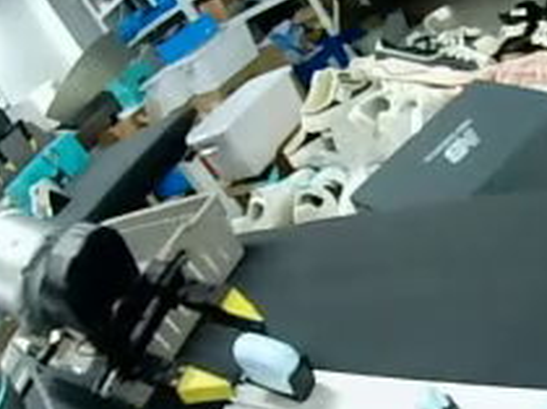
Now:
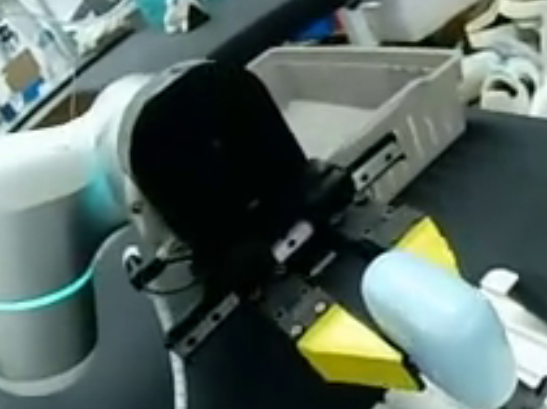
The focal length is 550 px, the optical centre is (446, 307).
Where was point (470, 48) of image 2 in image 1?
[290, 169]
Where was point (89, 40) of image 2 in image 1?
out of view
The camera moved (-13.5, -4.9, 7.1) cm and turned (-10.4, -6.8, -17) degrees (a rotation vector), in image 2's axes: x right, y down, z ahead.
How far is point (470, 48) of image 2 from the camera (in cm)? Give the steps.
In image 1: (290, 169)
Lens distortion: too large to triangulate
Estimated depth ≈ 115.1 cm
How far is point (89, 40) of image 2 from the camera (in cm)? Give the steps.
In image 1: out of view, so can't triangulate
Estimated depth ≈ 231.2 cm
